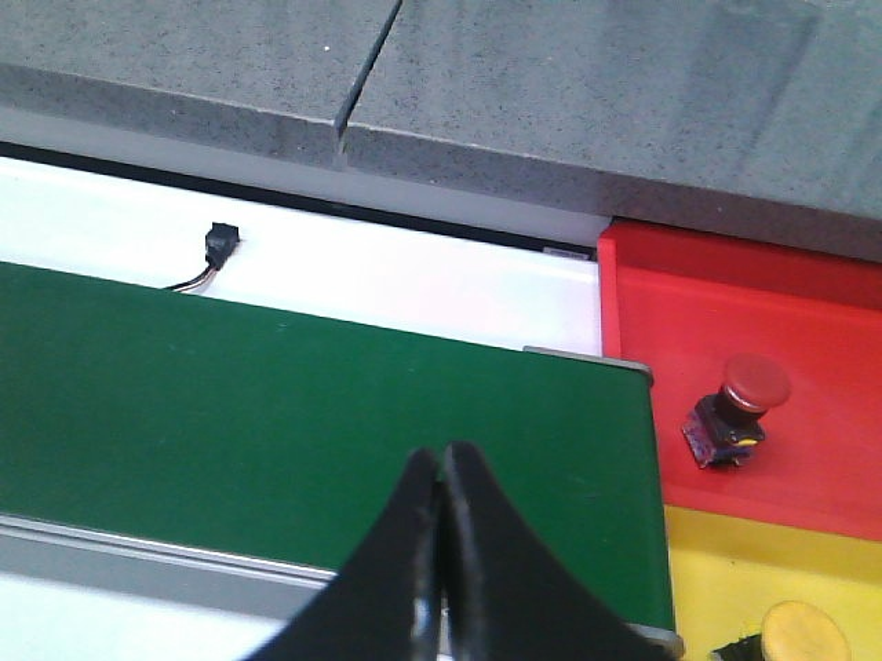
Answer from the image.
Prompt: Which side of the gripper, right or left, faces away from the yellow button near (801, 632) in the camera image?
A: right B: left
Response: B: left

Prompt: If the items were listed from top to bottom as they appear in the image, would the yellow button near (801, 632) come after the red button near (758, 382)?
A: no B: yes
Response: B: yes

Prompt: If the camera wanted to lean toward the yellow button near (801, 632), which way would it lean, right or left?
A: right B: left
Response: A: right

